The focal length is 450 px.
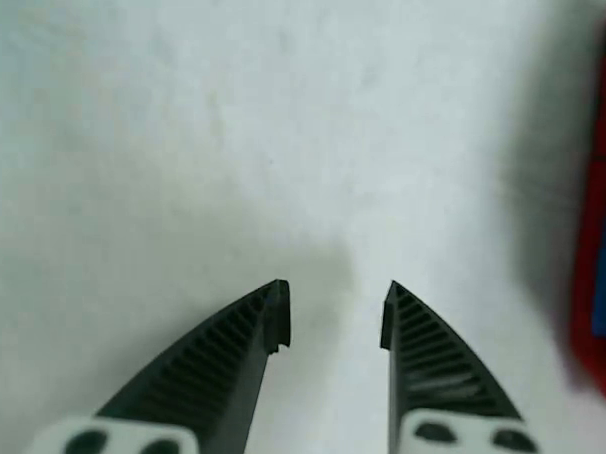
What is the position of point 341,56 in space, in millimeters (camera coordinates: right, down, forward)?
(12, -55, 146)

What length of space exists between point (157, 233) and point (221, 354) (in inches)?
1.99

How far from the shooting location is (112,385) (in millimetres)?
130

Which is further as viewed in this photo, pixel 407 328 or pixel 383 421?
pixel 383 421

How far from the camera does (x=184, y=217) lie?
0.136 m

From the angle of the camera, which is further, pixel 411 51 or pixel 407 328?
pixel 411 51

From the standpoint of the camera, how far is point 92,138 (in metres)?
0.136

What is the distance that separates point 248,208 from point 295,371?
0.051 metres

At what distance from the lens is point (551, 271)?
144mm

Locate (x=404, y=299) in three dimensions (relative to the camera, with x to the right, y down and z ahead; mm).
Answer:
(27, 19, 117)

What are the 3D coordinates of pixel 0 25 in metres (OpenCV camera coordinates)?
(-0.091, -0.061, 0.138)

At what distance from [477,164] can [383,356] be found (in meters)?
0.069

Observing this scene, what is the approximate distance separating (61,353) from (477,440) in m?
0.113

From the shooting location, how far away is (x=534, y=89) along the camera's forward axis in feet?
0.494

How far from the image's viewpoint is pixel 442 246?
0.466ft

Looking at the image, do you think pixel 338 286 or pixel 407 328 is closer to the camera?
pixel 407 328

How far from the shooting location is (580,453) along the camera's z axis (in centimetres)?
13.9

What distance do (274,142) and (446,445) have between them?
9.8cm

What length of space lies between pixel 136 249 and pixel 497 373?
116 mm

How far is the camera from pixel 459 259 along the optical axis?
0.466 feet

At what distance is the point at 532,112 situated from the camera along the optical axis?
5.89 inches
